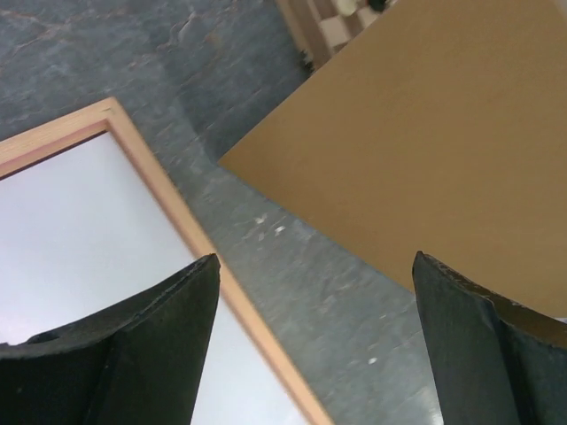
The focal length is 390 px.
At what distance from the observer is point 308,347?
0.431 meters

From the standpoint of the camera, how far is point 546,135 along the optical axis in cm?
21.4

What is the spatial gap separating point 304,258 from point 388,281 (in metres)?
0.126

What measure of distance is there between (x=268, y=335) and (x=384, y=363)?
0.174 m

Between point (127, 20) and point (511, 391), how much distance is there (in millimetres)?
422

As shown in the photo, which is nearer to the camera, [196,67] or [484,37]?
[484,37]

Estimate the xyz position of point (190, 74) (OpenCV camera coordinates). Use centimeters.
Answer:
(-9.2, -13.9, 39.9)

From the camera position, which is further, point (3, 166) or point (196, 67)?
point (196, 67)

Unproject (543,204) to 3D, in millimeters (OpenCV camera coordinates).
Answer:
(194, -6, 267)

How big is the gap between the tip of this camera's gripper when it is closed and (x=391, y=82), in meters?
0.136

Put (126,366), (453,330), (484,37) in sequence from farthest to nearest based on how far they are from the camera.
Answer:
(484,37)
(453,330)
(126,366)

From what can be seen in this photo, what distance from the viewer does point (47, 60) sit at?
35.0 centimetres

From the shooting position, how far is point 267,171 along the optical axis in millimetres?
375

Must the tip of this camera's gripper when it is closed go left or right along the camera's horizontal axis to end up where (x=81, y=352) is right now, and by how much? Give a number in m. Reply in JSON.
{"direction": "left", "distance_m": 0.046}

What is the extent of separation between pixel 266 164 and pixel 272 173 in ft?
0.040

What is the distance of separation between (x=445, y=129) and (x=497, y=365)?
19.7 cm

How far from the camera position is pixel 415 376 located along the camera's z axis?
1.612ft

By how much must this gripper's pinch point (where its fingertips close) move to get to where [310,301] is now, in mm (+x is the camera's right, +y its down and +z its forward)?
(19, 82, 287)

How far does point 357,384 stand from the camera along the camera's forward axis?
17.85 inches

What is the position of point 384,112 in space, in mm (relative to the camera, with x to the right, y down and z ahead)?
(67, -67, 250)

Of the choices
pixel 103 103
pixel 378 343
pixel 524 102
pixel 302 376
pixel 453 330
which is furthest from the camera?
pixel 378 343

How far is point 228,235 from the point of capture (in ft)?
1.322

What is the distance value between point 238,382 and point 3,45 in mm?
363

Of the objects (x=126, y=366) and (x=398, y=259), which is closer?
(x=126, y=366)

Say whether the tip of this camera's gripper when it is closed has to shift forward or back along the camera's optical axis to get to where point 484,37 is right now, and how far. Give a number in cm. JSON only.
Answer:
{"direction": "forward", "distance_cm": 3.2}

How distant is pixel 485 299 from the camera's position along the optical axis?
89mm

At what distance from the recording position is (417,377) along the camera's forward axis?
49.3cm
